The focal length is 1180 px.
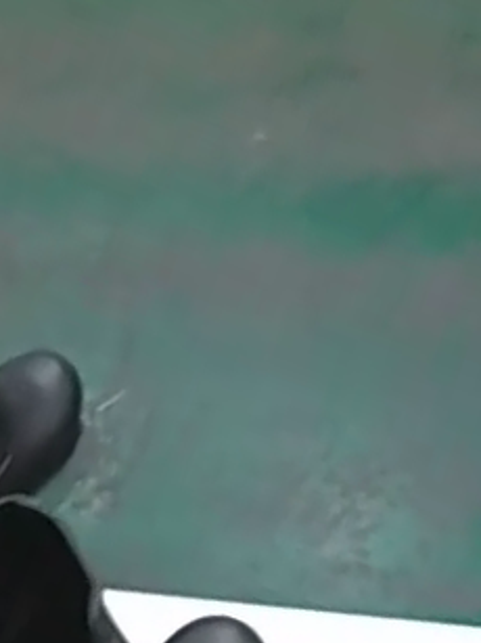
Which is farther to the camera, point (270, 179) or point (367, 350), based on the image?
point (270, 179)

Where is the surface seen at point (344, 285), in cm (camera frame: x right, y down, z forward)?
(7.4, -2.5, 83.6)

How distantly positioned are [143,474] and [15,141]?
1.370 ft

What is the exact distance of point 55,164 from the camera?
971mm

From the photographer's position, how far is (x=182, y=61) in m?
1.121

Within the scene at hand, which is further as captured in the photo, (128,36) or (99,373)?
(128,36)

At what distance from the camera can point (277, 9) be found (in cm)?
119.3

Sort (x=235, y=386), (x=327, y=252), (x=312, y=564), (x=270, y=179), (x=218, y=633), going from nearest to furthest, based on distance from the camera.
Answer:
(x=218, y=633) < (x=312, y=564) < (x=235, y=386) < (x=327, y=252) < (x=270, y=179)

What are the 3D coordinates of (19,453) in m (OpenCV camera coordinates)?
(-0.124, 0.074, 0.662)

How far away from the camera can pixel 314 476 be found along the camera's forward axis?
0.687m

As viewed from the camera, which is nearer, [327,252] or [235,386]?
[235,386]

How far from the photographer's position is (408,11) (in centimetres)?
116.1

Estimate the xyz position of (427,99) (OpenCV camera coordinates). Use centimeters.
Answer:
(16.7, -19.7, 104.8)

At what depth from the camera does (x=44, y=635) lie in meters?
0.362

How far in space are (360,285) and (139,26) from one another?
1.585 feet

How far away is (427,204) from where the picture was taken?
92.4 cm

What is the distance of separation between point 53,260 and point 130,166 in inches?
5.88

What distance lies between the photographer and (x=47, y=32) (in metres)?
1.196

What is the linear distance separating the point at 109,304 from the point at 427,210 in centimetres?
26.7

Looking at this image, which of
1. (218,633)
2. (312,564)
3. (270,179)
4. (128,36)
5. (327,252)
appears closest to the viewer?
(218,633)

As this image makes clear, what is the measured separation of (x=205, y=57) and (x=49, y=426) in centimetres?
54.6

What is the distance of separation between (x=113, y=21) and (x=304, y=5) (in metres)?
0.193

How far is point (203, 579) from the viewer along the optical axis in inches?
24.95
